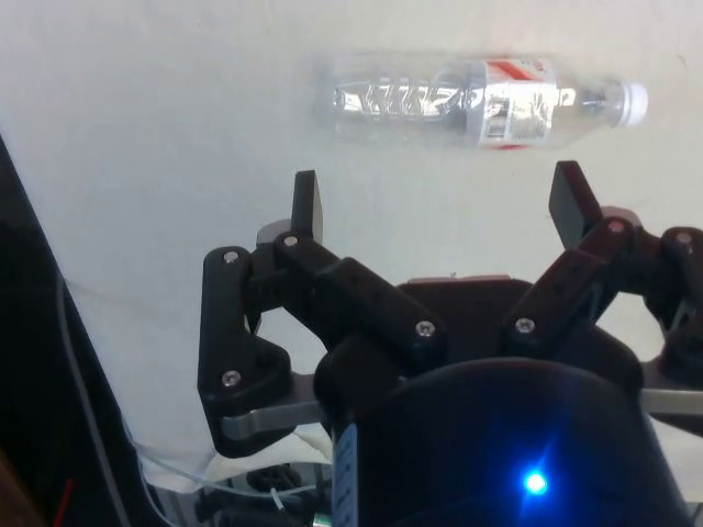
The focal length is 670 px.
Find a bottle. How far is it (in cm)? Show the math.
Location: (425, 99)
Opposite edges: (325, 97), (646, 107)
Apparent span = √((646 − 325)² + (107 − 97)²) = 321 px
Physical span ≈ 23.5 cm
Depth = focal length × physical span / apparent span = 670 × 23.5 / 321 = 49.0 cm
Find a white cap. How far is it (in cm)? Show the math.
Location: (635, 101)
Opposite edges: (631, 125), (635, 83)
Apparent span = √((635 − 631)² + (125 − 83)²) = 42 px
Physical span ≈ 3.0 cm
Depth = focal length × physical span / apparent span = 670 × 3.0 / 42 = 47.9 cm
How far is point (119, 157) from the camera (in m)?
0.56
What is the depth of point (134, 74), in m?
0.51
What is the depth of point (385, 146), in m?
0.55
